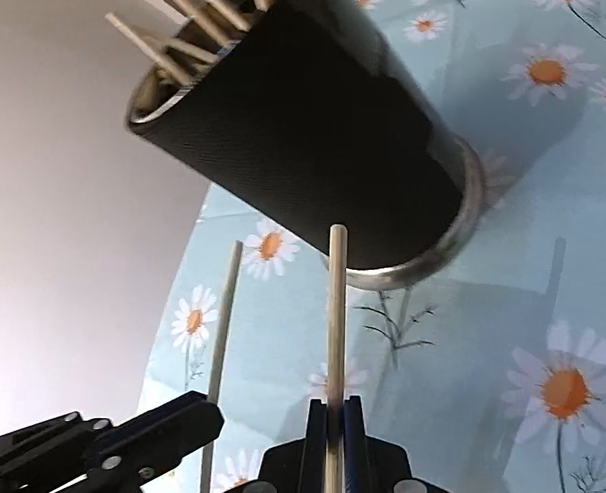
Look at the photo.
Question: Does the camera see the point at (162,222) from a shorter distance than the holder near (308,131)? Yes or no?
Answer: No

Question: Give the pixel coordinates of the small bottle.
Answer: I don't see any small bottle in this image.

